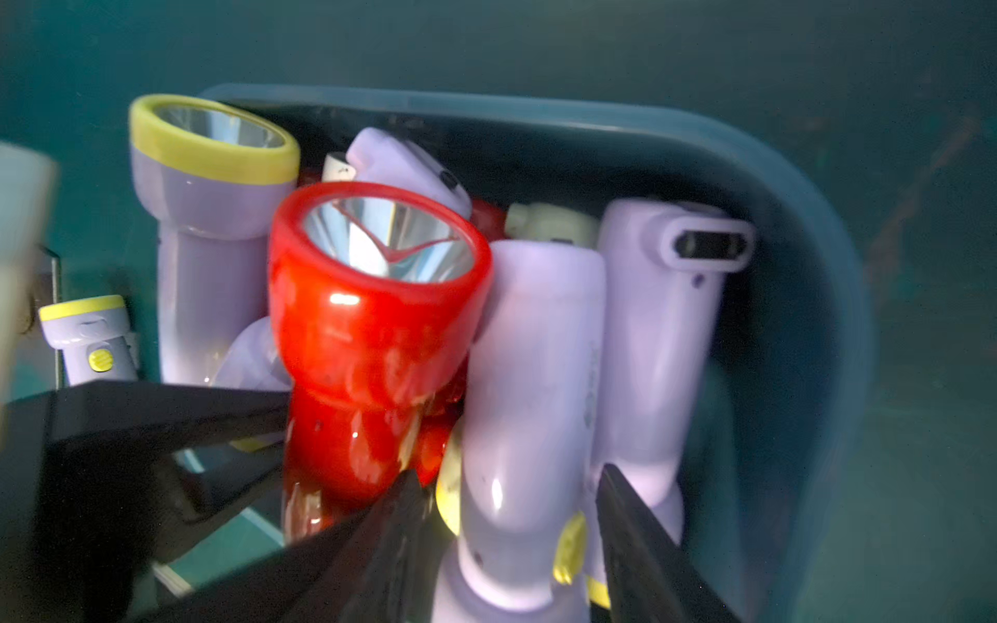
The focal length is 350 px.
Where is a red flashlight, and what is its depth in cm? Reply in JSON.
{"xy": [348, 226], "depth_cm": 8.6}
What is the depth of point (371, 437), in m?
0.082
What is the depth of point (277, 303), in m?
0.072
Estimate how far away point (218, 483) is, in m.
0.119
